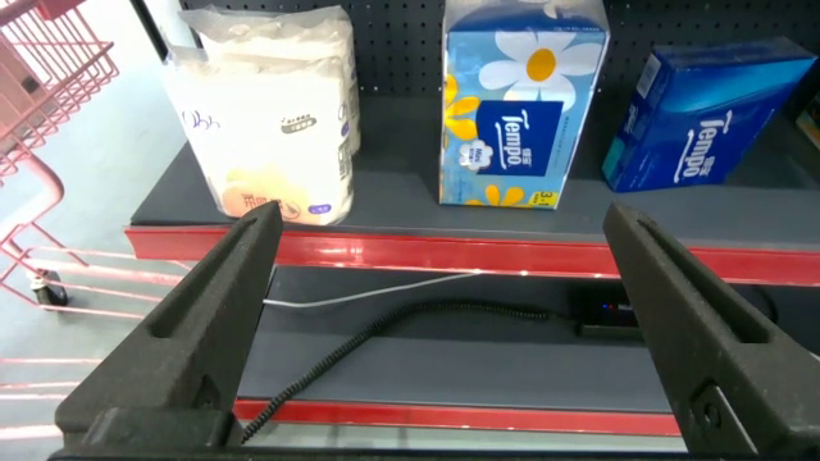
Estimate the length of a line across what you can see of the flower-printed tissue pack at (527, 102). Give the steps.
True size ≈ 13.1 cm
Endpoints: (443, 101), (588, 104)
Size in pixels = sqrt((588 - 443)^2 + (104 - 101)^2) = 145 px
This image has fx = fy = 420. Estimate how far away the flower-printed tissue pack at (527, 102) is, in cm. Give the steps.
Depth = focal length * true size / size in pixels = 420 * 13.1 / 145 = 37.9 cm
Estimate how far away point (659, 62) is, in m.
0.41
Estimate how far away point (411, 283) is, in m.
0.89
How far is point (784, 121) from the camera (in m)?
0.60
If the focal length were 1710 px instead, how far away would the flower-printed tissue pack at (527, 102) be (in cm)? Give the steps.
Depth = focal length * true size / size in pixels = 1710 * 13.1 / 145 = 154.5 cm
